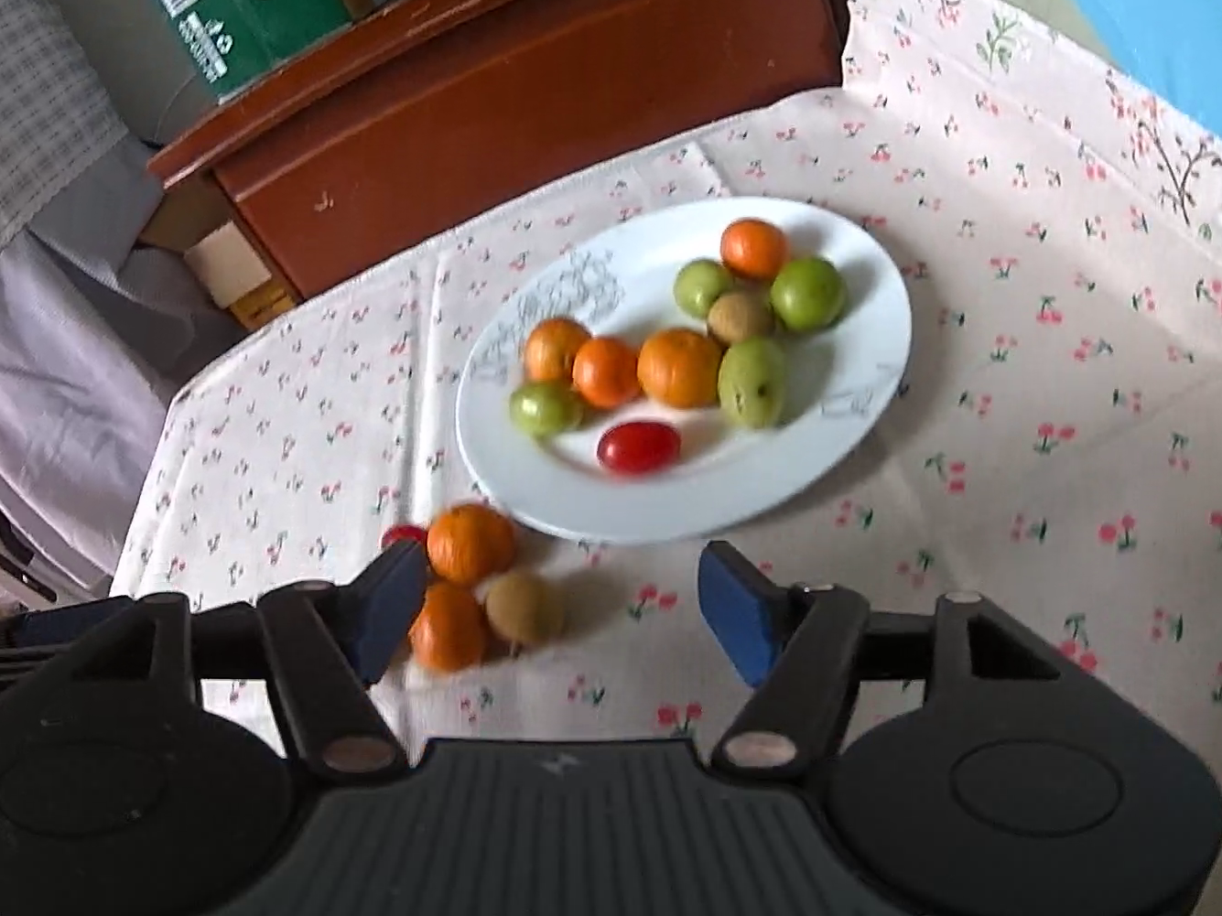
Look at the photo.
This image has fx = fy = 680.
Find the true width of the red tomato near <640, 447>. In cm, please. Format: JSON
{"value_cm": 2.1}

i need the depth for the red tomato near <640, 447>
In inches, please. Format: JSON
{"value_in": 9.9}

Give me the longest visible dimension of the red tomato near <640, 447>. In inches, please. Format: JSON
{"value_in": 1.3}

